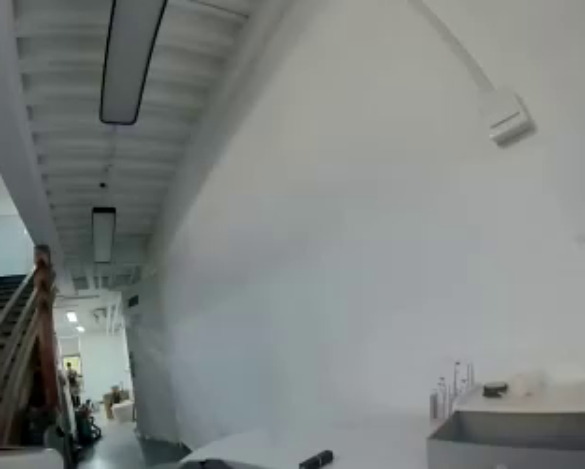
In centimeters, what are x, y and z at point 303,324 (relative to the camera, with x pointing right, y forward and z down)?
(4.9, 99.5, 31.4)

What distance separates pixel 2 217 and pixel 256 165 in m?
4.265

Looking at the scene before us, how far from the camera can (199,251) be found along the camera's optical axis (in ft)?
5.988

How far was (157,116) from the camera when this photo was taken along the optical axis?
1.827m

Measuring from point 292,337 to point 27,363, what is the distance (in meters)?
1.917

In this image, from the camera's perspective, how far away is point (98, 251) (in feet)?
7.706

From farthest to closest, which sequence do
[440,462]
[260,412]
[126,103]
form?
[126,103]
[260,412]
[440,462]

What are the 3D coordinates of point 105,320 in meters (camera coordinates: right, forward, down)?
(-2.281, 2.853, 0.977)

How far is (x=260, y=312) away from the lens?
1211mm

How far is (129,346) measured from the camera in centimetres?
260.9

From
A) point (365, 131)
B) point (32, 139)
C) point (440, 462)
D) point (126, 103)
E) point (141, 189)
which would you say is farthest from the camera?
point (141, 189)

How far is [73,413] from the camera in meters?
2.002

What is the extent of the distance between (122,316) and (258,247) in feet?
8.358

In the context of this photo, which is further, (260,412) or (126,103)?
(126,103)

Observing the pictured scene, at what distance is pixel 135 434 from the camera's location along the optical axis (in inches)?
90.65

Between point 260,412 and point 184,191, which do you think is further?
point 184,191

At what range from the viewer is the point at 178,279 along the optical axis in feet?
7.013

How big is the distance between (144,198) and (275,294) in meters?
2.017

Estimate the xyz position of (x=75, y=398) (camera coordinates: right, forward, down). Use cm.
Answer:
(-234.0, 211.4, 173.3)

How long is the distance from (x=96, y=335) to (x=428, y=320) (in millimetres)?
3538

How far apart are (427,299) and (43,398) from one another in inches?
108.29

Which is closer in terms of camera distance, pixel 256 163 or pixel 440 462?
pixel 440 462

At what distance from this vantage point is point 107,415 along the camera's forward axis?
2351mm
